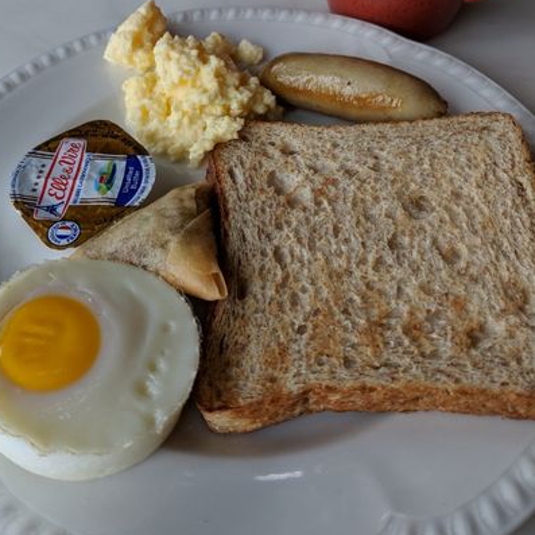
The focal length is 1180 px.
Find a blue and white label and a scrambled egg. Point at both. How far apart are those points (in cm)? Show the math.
Blue and white label: at (81, 182), depth ≈ 42.9 cm
Scrambled egg: at (186, 85), depth ≈ 44.0 cm
Difference in the image plane ≈ 5.2 cm
Depth difference = 44.0 − 42.9 = 1.1 cm
Straight-line distance = √(difference in the image plane² + depth difference²) = √(5.2² + 1.1²) = 5.3 cm
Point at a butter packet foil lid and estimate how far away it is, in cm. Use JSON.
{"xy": [81, 182], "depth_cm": 42.9}
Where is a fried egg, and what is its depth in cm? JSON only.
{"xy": [80, 367], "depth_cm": 35.2}
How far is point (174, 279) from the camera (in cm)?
38.2
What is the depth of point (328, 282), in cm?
39.4
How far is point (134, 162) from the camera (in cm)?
43.6
